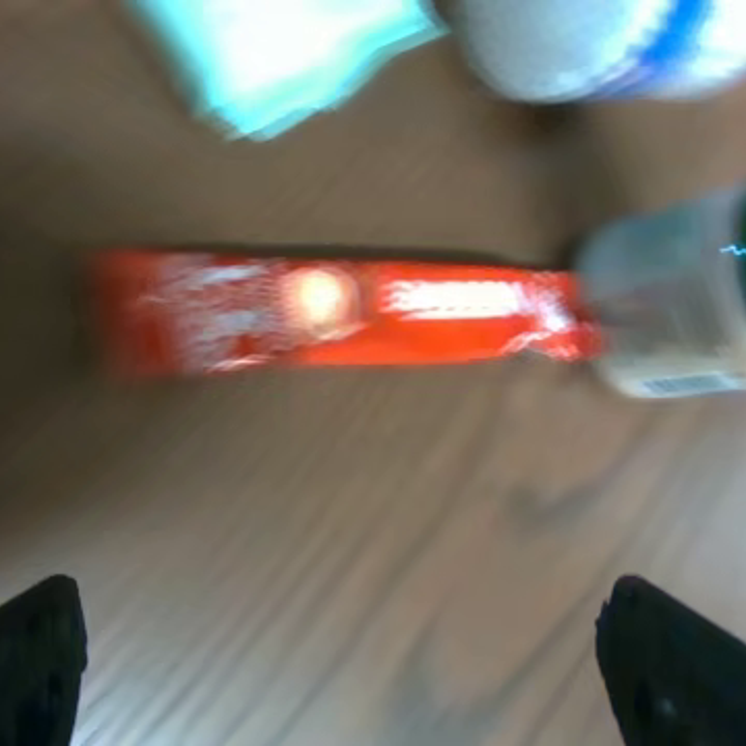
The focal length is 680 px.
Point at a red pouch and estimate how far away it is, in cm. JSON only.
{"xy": [204, 311], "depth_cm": 14.5}
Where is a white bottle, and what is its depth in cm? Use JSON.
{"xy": [558, 50], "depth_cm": 20.0}
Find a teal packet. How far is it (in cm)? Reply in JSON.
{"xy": [274, 59], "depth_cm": 16.1}
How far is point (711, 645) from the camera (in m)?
0.07
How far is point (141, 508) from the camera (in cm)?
14.8
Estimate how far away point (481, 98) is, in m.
0.23
